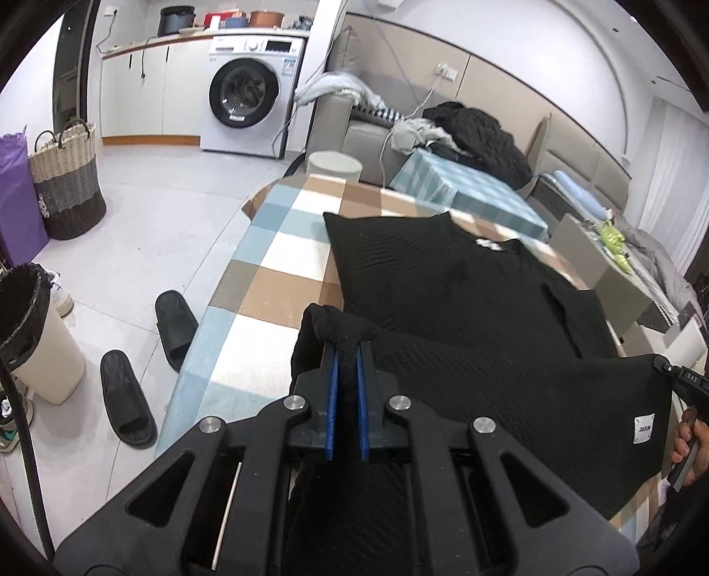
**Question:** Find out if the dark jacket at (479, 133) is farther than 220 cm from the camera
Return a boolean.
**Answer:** false

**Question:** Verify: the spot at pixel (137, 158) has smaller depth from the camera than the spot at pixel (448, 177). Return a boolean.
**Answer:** false

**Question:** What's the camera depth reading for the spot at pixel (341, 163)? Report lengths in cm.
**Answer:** about 141 cm

